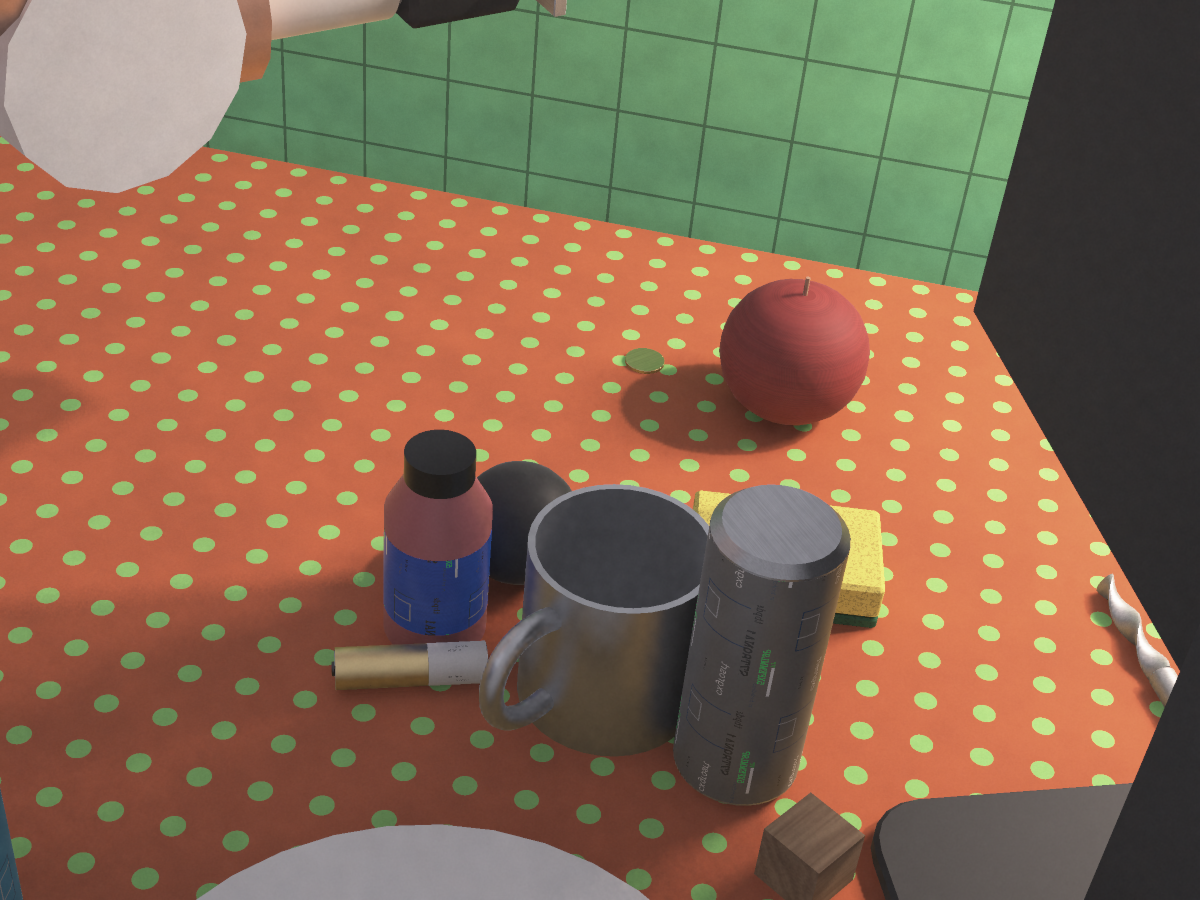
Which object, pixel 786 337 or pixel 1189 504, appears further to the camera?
pixel 786 337

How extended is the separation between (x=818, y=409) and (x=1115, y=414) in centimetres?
25.0

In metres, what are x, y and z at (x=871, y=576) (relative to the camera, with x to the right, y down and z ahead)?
(0.124, 0.058, 0.785)

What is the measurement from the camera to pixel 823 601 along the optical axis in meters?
0.637

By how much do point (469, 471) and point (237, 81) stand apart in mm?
180

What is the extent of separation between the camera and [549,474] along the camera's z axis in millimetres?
778

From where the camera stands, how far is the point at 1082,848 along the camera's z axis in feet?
2.265

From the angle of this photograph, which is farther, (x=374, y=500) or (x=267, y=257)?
(x=267, y=257)

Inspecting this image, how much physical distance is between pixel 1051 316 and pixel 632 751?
24.8cm

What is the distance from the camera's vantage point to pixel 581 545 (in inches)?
29.24

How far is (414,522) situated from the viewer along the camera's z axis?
0.712 m

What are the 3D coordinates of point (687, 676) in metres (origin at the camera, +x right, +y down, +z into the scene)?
(0.035, 0.090, 0.686)

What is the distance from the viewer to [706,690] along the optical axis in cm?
67.2

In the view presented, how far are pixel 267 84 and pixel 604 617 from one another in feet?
2.012

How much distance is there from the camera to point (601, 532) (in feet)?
2.432

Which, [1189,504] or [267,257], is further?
[267,257]

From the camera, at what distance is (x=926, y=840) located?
2.254ft
